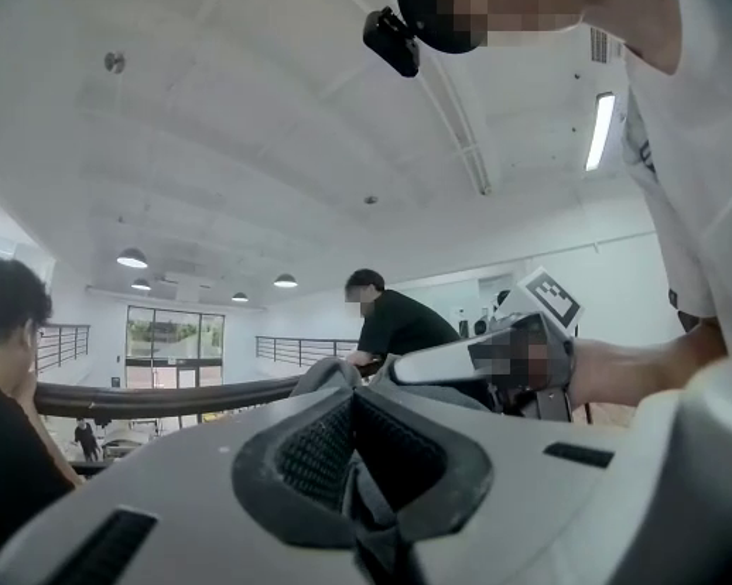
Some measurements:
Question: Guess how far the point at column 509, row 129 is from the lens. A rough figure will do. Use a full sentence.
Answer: The depth of the point at column 509, row 129 is 2.0 m.

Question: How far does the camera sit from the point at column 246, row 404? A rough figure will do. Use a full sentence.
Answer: The distance between the lens and the point at column 246, row 404 is 0.6 m.

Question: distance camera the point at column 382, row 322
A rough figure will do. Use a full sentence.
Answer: The point at column 382, row 322 has a depth from the camera of 1.1 m.

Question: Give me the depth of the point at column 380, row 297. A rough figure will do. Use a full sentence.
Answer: Looking through the camera, the point at column 380, row 297 is about 1.2 m away.

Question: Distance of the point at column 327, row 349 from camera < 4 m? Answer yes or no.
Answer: No.

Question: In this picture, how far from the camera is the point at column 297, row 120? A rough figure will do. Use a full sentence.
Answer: The point at column 297, row 120 sits 2.0 m from the camera.

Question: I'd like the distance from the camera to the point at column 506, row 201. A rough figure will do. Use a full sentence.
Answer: The point at column 506, row 201 appears at a camera distance of 3.0 m.

